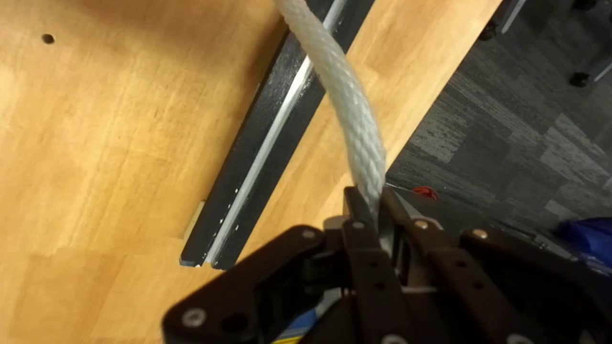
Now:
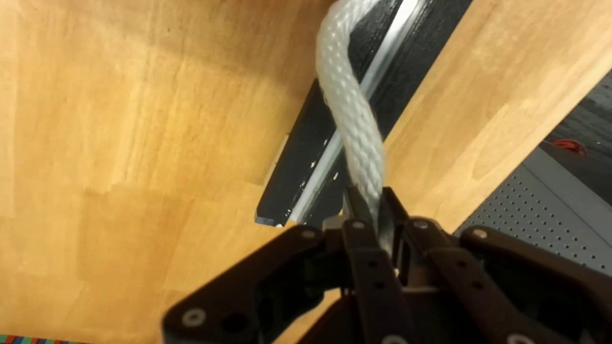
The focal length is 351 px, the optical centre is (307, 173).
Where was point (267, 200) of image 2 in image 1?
[191, 246]
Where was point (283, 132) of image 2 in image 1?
[199, 199]
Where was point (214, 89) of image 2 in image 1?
[149, 173]
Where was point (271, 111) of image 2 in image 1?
[190, 186]
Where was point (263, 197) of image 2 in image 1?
[187, 245]
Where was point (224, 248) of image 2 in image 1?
[149, 293]
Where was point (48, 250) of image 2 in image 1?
out of view
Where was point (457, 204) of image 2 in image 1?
hidden
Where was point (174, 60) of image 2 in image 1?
[121, 156]
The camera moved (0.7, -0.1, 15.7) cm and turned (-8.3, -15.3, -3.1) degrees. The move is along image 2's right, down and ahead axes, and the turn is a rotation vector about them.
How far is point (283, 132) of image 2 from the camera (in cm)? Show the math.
Same point in image 1: (199, 199)
Lens distortion: small
With the camera's turn undone = (199, 199) rotated by (8.3, 15.3, 3.1) degrees = (296, 145)
Parallax in x = 296 - 283 = 13 px
Pixels from centre = 296 - 307 = -11 px
Depth = (focal length * move right - pixels from centre * move ahead) / parallax = (351 * 0.7 - (-11) * 15.7) / 13 = (245.7 - (-172.7)) / 13 = 418.4 / 13 = 32.2 cm
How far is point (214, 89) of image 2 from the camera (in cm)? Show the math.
Same point in image 1: (149, 173)
Lens distortion: small
With the camera's turn undone = (149, 173) rotated by (8.3, 15.3, 3.1) degrees = (252, 118)
Parallax in x = 252 - 214 = 38 px
Pixels from centre = 252 - 307 = -55 px
Depth = (focal length * move right - pixels from centre * move ahead) / parallax = (351 * 0.7 - (-55) * 15.7) / 38 = (245.7 - (-863.5)) / 38 = 1109.2 / 38 = 29.2 cm
